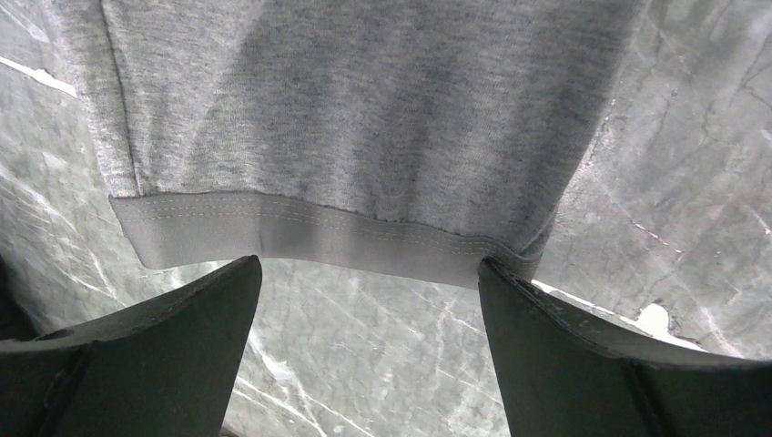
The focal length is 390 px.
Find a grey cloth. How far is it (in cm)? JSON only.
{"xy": [392, 111], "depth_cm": 12.6}
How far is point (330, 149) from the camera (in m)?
0.135
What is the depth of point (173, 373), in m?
0.088
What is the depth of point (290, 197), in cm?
14.6
